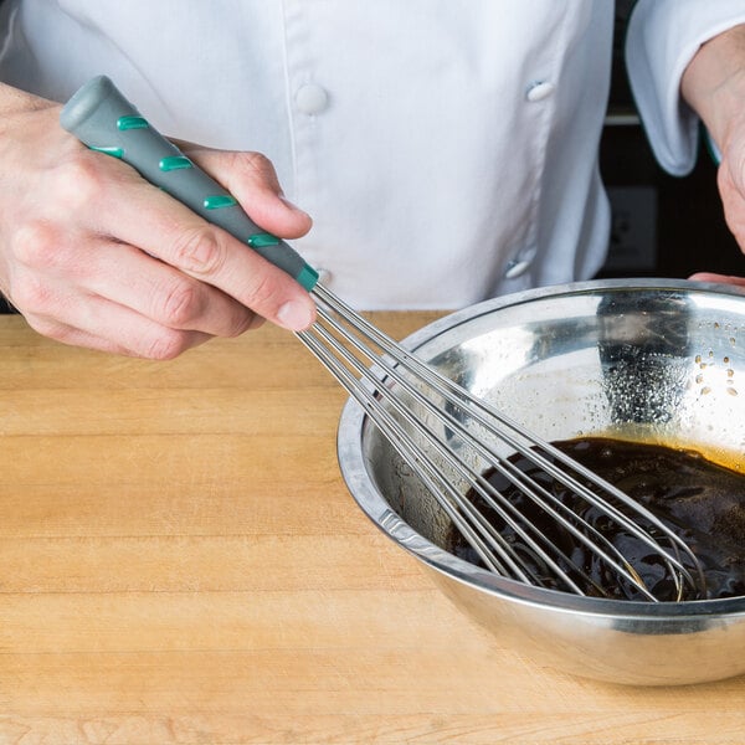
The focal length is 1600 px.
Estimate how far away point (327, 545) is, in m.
0.738
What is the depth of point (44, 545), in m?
0.749
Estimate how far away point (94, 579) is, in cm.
72.8
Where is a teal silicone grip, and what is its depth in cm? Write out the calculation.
Location: (169, 168)
Edge pixels: (75, 96), (316, 282)
Size in pixels = sqrt((316 - 75)^2 + (282 - 96)^2) = 304 px
True size: about 12.0 cm
Distance = focal length * true size / size in pixels = 1600 * 12.0 / 304 = 63.2 cm
